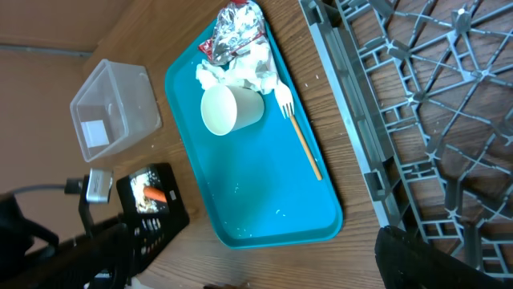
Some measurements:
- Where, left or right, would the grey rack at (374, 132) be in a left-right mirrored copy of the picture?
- left
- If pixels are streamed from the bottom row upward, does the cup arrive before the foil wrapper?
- yes
